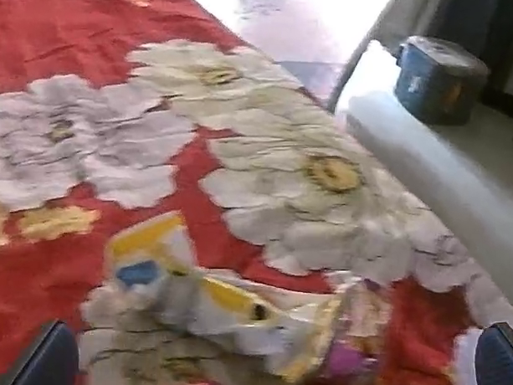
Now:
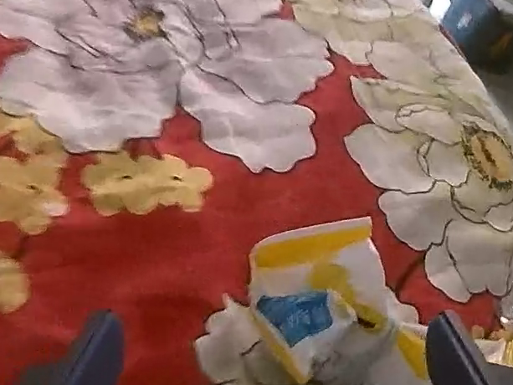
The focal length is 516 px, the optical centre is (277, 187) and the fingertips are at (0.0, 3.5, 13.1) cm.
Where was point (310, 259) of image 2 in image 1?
[143, 242]
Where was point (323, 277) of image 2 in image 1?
[151, 251]
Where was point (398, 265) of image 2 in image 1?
[238, 255]
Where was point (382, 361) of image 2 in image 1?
[199, 302]
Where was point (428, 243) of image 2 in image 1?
[266, 239]
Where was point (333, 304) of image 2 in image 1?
[157, 266]
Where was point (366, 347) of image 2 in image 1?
[184, 292]
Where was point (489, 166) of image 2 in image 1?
[330, 180]
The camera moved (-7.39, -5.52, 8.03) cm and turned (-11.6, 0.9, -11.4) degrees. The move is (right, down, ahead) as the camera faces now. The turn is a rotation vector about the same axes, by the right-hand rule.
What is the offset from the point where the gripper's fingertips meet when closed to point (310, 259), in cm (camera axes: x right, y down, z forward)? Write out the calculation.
In image 1: (143, 242)
Lens distortion: small
Corrected for the turn = (143, 242) rotated by (11.6, -0.9, 11.4) degrees = (136, 109)
Disparity in x = 136 - 310 = -174 px
Pixels from centre = 136 - 277 = -141 px
Depth = (focal length * move right - pixels from centre * move ahead) / disparity = (516 * (-7.39) - (-141) * 8.03) / (-174) = (-3813.24 - (-1132.23)) / (-174) = -2681.01 / (-174) = 15.4 cm
Right of the camera = (x - centre x) * depth / focal length = (310 - 277) * 15.4 / 516 = 1.0 cm
Down from the camera = (y - centre y) * depth / focal length = (259 - 187) * 15.4 / 516 = 2.1 cm
From the fingertips = (right, down, depth) - fingertips = (1.0, 2.1, 15.4) - (0.0, 3.5, 13.1) = (1.0, -1.4, 2.3) cm
Would the fingertips close on that exact spot? no
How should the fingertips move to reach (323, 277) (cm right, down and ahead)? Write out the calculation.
In image 1: (151, 251)
Lens distortion: small
Corrected for the turn = (151, 251) rotated by (11.6, -0.9, 11.4) degrees = (143, 120)
Disparity in x = 143 - 323 = -180 px
Pixels from centre = 143 - 277 = -134 px
Depth = (focal length * move right - pixels from centre * move ahead) / disparity = (516 * (-7.39) - (-134) * 8.03) / (-180) = (-3813.24 - (-1076.02)) / (-180) = -2737.22 / (-180) = 15.2 cm
Right of the camera = (x - centre x) * depth / focal length = (323 - 277) * 15.2 / 516 = 1.4 cm
Down from the camera = (y - centre y) * depth / focal length = (277 - 187) * 15.2 / 516 = 2.7 cm
From the fingertips = (right, down, depth) - fingertips = (1.4, 2.7, 15.2) - (0.0, 3.5, 13.1) = (1.4, -0.8, 2.1) cm
Would the fingertips close on that exact spot? no
